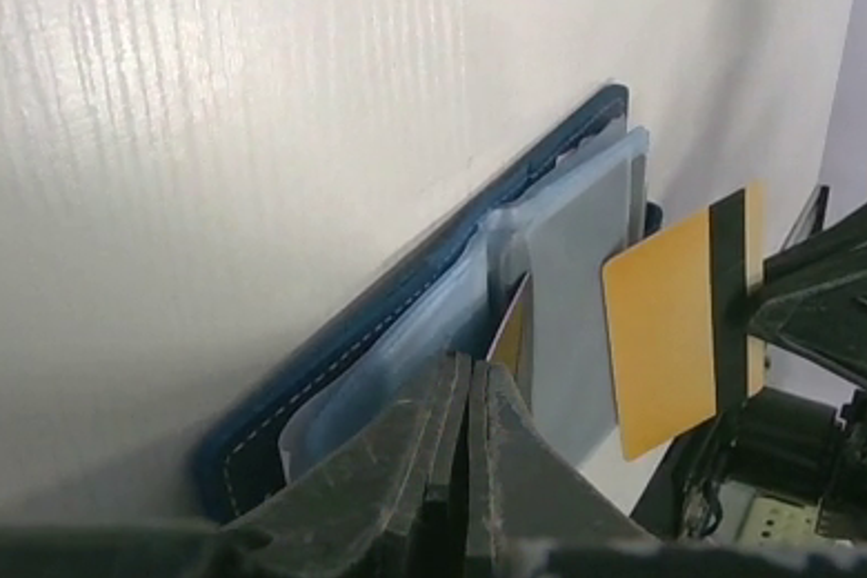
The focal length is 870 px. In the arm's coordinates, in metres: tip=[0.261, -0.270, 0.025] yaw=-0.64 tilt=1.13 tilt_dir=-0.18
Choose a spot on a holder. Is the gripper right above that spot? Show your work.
Holder: pixel (379, 336)
Where the gripper would land: (370, 339)
Gap right in the image ≈ -0.005 m
Gap up in the image ≈ 0.005 m
Image right, in the arm's axes = (cos(yaw), sin(yaw)) = (cos(-0.64), sin(-0.64)) = (0.802, -0.597)
Image up, in the arm's axes = (-sin(yaw), cos(yaw)) = (0.597, 0.802)
Move = gap right × image right + gap up × image up = -0.005 × (0.802, -0.597) + 0.005 × (0.597, 0.802) = (-0.001, 0.007) m
Target = tip + move = (0.261, -0.270) + (-0.001, 0.007) = (0.260, -0.263) m
Length of the move = √((-0.001)² + 0.007²) = 0.007 m
Lined up (within 0.02 m)? 0.007 < 0.02, so yes
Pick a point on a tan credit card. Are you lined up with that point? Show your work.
Tan credit card: pixel (679, 336)
Where the gripper would land: (370, 339)
Gap right in the image ≈ 0.107 m
Gap up in the image ≈ -0.049 m
Image right, in the arm's axes = (cos(yaw), sin(yaw)) = (cos(-0.64), sin(-0.64)) = (0.802, -0.597)
Image up, in the arm's axes = (-sin(yaw), cos(yaw)) = (0.597, 0.802)
Move = gap right × image right + gap up × image up = 0.107 × (0.802, -0.597) + (-0.049) × (0.597, 0.802) = (0.057, -0.103) m
Target = tip + move = (0.261, -0.270) + (0.057, -0.103) = (0.318, -0.373) m
Length of the move = √(0.057² + (-0.103)²) = 0.118 m
Lined up (within 0.02 m)? 0.118 ≥ 0.02, so no
